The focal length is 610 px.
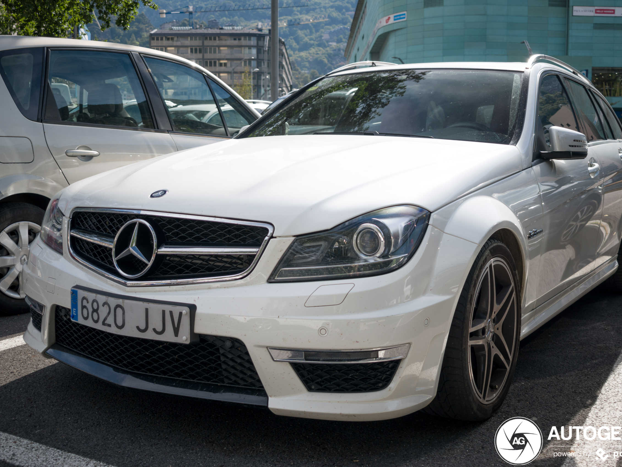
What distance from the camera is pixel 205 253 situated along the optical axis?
2.11 metres

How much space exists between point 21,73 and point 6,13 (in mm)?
8131

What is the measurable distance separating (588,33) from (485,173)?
59798 mm

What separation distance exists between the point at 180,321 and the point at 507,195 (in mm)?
1419

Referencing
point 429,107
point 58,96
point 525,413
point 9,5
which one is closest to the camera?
point 525,413

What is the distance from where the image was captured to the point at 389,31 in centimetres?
6038

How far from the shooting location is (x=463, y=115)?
3.10m

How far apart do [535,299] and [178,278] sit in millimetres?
1707

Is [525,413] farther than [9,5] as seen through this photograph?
No

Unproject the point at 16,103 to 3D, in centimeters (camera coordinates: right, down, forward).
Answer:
(-185, -81, 389)

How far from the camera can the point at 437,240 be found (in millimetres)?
2064

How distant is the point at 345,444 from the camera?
225 centimetres

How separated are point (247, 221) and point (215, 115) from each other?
332 cm

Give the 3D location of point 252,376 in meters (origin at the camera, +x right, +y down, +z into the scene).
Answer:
(-0.20, 0.48, 2.08)

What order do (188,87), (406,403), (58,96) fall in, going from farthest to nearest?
1. (188,87)
2. (58,96)
3. (406,403)

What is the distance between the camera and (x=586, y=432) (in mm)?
2373

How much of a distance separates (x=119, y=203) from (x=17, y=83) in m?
2.13

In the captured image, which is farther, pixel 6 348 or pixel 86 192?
pixel 6 348

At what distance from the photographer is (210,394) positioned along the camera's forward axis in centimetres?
208

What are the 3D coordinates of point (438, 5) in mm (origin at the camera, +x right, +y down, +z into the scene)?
(11333, -20267, 54321)

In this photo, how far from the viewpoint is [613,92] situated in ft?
179

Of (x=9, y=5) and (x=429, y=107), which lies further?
(x=9, y=5)

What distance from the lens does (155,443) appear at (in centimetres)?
224
